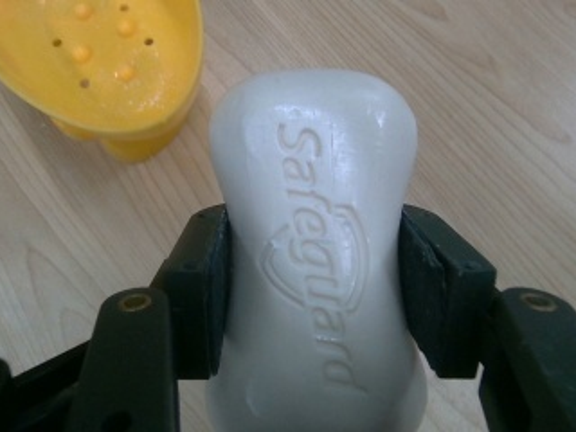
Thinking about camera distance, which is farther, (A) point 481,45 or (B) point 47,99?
(A) point 481,45

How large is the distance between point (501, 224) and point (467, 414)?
0.080m

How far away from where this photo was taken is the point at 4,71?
13.1cm

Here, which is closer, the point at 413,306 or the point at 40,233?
the point at 413,306

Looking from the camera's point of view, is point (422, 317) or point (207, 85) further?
point (207, 85)

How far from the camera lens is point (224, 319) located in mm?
82

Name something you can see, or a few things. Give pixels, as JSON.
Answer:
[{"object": "soap bar", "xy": [315, 243]}]

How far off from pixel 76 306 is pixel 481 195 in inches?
7.08

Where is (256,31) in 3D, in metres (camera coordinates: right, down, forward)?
(-0.016, -0.091, 0.192)

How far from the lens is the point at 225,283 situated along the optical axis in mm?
83

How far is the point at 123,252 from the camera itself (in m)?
0.165

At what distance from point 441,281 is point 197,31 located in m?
0.128

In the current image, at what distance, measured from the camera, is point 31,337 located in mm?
157

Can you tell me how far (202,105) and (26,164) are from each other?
8.4 cm

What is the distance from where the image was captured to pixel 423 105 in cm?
18.4

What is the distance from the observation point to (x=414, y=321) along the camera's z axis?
81mm

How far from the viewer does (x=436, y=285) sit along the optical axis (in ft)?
0.240

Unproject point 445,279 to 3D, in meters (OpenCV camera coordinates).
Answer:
(0.028, 0.012, 0.071)
